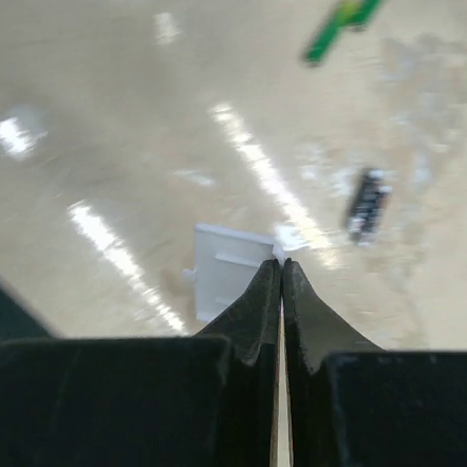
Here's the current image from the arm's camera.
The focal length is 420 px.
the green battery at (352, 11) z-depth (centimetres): 24.6
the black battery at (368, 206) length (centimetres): 5.1
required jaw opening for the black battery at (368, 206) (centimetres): 2.0
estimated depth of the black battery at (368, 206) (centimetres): 26.7
